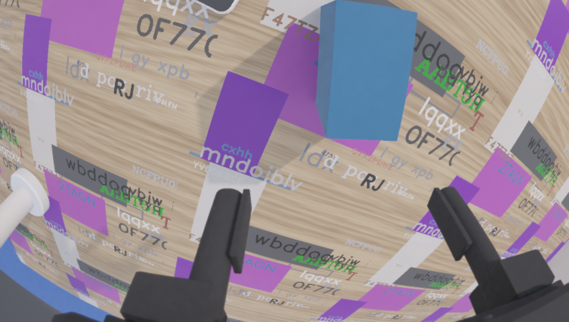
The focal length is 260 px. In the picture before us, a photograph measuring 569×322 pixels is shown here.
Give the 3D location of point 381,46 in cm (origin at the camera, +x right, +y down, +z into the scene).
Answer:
(5.7, -6.7, 13.5)

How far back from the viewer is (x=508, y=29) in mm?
175

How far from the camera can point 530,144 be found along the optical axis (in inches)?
9.47

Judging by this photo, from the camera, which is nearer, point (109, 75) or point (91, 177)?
point (109, 75)

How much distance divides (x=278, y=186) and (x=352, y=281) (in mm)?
221

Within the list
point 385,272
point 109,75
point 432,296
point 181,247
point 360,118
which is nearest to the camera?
point 360,118

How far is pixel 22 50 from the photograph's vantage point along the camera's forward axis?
0.600 ft

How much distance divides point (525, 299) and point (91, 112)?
35.1 cm

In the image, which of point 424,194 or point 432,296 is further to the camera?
point 432,296

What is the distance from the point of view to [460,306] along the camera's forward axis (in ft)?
1.531

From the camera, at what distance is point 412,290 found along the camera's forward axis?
0.398 meters

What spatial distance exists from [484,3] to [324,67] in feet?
0.615

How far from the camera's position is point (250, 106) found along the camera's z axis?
0.755 ft

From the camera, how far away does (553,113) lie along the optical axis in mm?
215

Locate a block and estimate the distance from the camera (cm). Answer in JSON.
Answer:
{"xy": [363, 69], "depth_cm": 14.3}

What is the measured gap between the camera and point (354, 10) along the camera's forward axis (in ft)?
0.412

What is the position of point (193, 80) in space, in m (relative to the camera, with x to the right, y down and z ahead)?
(-0.082, -0.073, 0.217)

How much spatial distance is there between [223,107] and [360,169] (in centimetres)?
15.0
